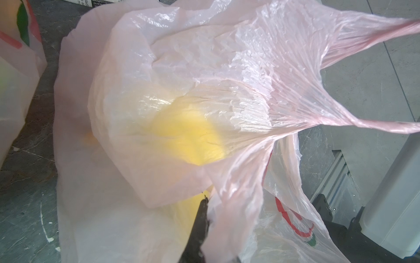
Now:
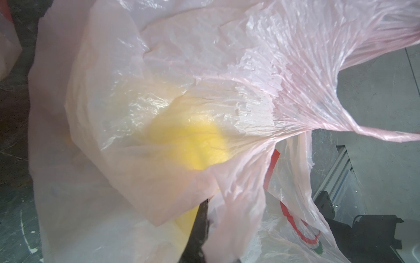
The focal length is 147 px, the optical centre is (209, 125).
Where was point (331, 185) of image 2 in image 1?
[328, 188]
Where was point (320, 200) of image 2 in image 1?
[317, 202]
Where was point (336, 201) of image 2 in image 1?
[334, 204]
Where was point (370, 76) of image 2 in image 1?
[360, 83]
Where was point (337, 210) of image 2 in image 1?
[334, 214]
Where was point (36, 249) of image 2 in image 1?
[52, 238]
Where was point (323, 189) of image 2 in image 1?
[320, 192]
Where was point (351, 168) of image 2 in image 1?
[348, 172]
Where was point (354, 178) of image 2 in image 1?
[351, 182]
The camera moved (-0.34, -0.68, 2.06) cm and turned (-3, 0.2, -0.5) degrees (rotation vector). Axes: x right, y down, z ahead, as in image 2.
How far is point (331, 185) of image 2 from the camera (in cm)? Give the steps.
Same point in image 1: (328, 188)
Lens distortion: small
Corrected for the turn = (328, 188) rotated by (3, -0.2, 0.5) degrees = (324, 180)
Parallax in x = 324 - 331 = -7 px, too small to triangulate
Estimated depth: about 42.8 cm
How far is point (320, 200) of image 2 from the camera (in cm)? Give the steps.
Same point in image 1: (317, 202)
Lens distortion: small, but non-square pixels can throw off triangulation
Estimated depth: about 38.1 cm
